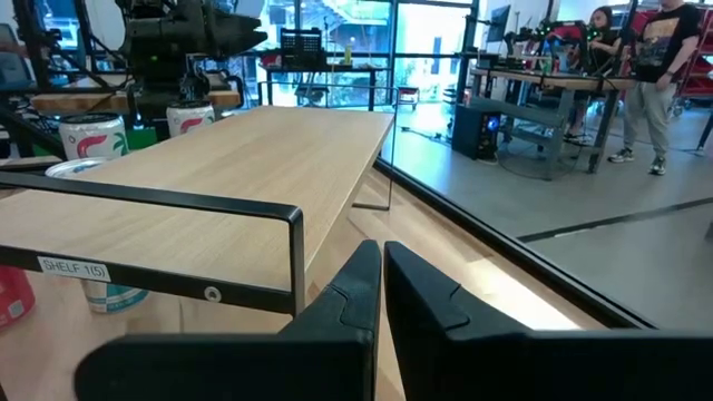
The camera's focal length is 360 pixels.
Question: Identify whether the silver can at pixel column 113, row 299 is left or right of the gripper in the image.
Answer: Left.

Question: How far does the TCP still need to travel forward to reach the level of the silver can at pixel column 113, row 299 in meters?
Answer: 0.170 m.

Question: How far must the jaws travel forward to reach the level of the red can at pixel column 18, row 289 in meters?
Answer: 0.173 m.

